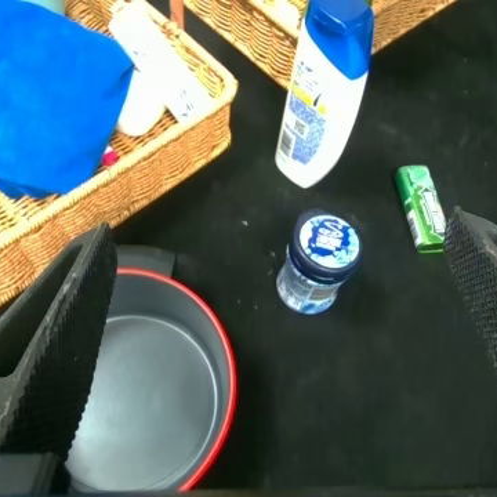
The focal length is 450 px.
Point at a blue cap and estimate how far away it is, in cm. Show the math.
Pixel: (325, 247)
Edges: (293, 236), (357, 260)
Apparent span = sqrt((357 - 293)^2 + (260 - 236)^2) = 68 px
True span: about 4.5 cm
Depth = focal length * true span / apparent span = 450 * 4.5 / 68 = 29.8 cm
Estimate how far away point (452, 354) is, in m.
0.347
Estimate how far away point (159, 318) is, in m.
0.337
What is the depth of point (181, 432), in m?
0.305
